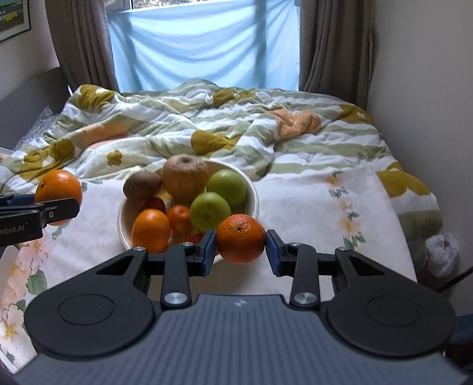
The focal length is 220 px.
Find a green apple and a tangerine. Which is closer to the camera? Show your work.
Green apple: at (209, 209), depth ≈ 25.1 cm
Tangerine: at (240, 235), depth ≈ 12.6 cm
Compare the depths: 12.6 < 25.1
Closer to the camera: tangerine
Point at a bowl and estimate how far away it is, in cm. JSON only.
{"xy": [129, 211], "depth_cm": 29.1}
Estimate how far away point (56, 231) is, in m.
0.288
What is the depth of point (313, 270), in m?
0.073
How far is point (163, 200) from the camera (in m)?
0.334
